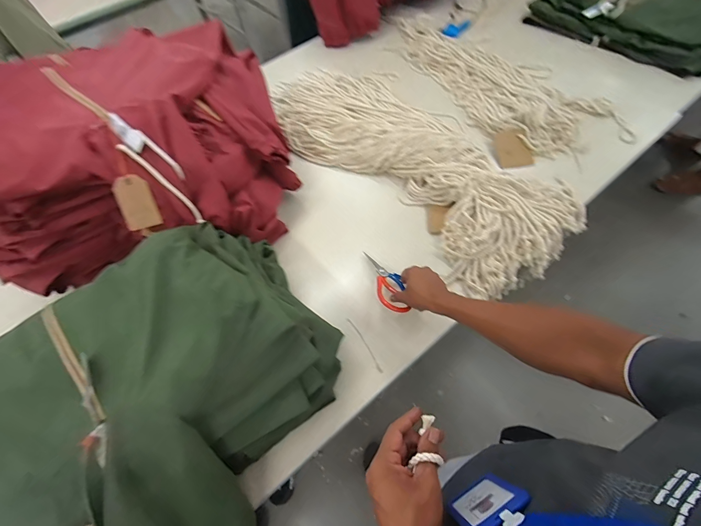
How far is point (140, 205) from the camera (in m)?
0.638
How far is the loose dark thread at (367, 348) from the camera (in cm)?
68.0
